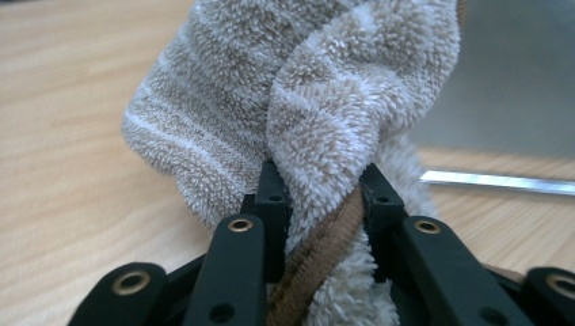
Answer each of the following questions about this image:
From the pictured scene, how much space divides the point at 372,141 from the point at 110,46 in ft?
0.871

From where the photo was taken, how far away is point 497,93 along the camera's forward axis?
8.25 inches

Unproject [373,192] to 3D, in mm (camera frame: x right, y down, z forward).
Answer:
(23, 8, 81)

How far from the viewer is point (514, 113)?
0.195 metres

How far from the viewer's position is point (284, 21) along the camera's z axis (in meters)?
0.094

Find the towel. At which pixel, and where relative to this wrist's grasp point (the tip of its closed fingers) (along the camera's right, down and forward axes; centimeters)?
(305, 102), offset (-0.4, -2.6, -2.4)

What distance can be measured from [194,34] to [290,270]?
83 mm

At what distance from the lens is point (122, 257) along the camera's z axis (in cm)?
13.3

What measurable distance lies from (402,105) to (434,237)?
4.0 cm

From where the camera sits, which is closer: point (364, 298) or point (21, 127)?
point (364, 298)

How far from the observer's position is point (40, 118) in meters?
0.194

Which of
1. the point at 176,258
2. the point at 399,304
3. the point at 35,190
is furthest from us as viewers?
the point at 35,190

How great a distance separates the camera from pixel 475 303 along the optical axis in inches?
1.87

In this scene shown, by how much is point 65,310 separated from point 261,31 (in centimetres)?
13.3

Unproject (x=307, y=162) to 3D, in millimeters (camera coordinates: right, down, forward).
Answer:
(5, 0, 84)

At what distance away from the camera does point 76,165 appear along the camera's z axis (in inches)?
6.62

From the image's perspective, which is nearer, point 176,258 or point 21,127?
point 176,258

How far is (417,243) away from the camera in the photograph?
6.4cm
